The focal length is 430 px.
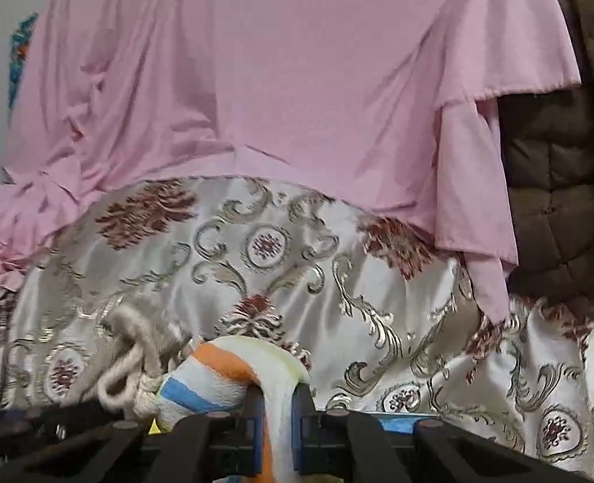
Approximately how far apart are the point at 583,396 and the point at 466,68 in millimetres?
509

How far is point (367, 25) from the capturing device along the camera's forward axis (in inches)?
33.87

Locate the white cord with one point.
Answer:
[127,370]

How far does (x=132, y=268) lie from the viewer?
512mm

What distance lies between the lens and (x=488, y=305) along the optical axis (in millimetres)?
564

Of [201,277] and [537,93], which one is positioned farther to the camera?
[537,93]

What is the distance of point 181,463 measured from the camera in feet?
0.219

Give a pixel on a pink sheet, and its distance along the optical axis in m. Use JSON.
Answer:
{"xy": [271, 64], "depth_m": 0.869}

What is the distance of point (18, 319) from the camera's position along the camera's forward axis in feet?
1.474

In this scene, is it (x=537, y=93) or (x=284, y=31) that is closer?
(x=537, y=93)

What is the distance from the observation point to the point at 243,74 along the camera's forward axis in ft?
2.830

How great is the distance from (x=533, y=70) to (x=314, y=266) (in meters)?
0.461

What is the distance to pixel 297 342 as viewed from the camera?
18.89 inches

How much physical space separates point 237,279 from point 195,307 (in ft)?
0.206

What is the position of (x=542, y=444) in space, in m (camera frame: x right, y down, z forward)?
(0.248, 0.191, 0.338)

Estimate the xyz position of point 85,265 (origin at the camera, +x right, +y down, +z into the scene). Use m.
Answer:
(-0.281, 0.026, 0.522)

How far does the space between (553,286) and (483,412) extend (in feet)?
0.829

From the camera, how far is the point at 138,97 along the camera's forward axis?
35.12 inches

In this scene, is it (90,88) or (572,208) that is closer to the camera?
(572,208)
